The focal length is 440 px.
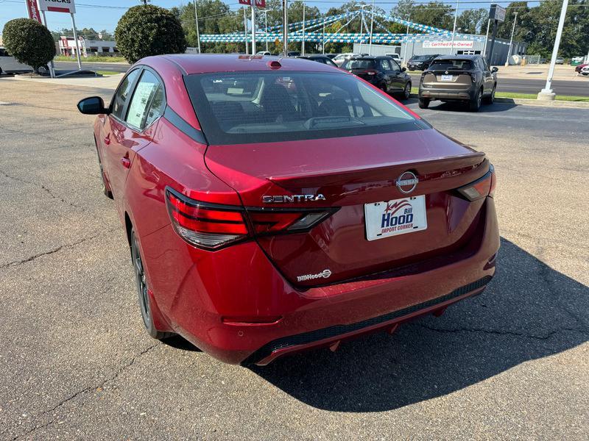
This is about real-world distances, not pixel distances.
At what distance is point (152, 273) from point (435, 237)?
1459 mm

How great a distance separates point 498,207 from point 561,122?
8.26 m

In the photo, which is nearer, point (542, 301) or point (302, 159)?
point (302, 159)

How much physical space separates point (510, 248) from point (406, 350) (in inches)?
77.7

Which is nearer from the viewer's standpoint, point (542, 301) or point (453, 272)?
point (453, 272)

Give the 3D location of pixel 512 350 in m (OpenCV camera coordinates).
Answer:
(1.34, 0.80, 2.69)

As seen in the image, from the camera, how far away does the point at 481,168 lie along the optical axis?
7.70ft

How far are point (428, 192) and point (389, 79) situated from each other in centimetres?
1565

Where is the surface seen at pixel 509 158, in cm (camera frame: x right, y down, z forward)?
(374, -108, 755)

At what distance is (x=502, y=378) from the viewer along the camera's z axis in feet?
8.09

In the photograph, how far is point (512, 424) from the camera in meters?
2.15

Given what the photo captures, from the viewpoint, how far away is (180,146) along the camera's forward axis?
2178 mm

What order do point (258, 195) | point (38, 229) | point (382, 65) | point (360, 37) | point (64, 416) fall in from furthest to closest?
point (360, 37)
point (382, 65)
point (38, 229)
point (64, 416)
point (258, 195)

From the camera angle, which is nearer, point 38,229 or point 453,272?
point 453,272

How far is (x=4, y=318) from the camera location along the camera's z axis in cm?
298

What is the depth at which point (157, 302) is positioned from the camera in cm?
227

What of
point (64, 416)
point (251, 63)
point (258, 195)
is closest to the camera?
point (258, 195)

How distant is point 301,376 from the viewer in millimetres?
2480

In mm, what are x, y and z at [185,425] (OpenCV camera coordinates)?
(-529, 1003, 2123)

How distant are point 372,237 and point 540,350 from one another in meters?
1.53

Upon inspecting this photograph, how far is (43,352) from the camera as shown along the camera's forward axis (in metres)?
2.64

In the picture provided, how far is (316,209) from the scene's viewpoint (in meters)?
1.84

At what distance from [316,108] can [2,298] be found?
268 centimetres
